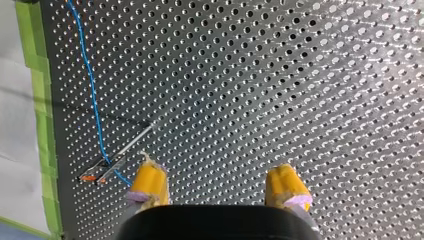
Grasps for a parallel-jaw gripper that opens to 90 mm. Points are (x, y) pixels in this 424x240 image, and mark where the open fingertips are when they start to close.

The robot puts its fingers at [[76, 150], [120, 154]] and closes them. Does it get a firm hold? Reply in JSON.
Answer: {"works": false, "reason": "misses"}

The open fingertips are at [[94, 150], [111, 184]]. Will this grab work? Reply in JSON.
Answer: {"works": true}

